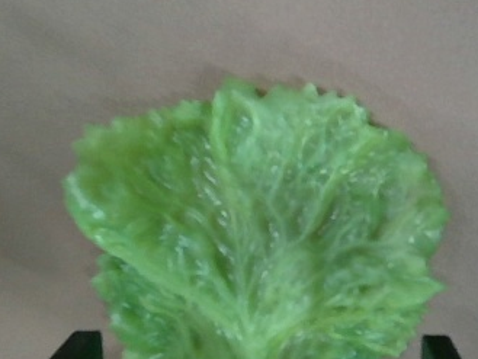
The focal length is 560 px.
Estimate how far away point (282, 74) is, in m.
0.173
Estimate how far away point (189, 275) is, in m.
0.166
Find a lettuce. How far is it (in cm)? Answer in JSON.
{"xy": [266, 226], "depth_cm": 16.7}
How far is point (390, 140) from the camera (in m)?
0.171
